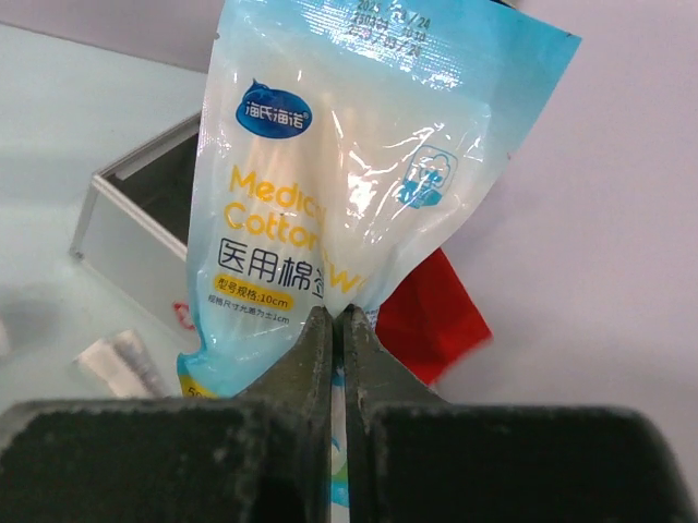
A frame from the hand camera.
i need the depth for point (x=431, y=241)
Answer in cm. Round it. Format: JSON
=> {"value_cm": 14}
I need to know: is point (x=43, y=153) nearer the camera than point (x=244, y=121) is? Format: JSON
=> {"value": false}
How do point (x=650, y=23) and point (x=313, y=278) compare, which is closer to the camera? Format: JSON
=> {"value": "point (x=313, y=278)"}
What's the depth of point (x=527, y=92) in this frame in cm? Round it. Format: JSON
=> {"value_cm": 12}
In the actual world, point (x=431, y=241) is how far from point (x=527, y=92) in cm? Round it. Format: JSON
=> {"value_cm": 5}
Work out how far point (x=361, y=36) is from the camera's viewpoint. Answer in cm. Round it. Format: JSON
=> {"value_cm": 12}
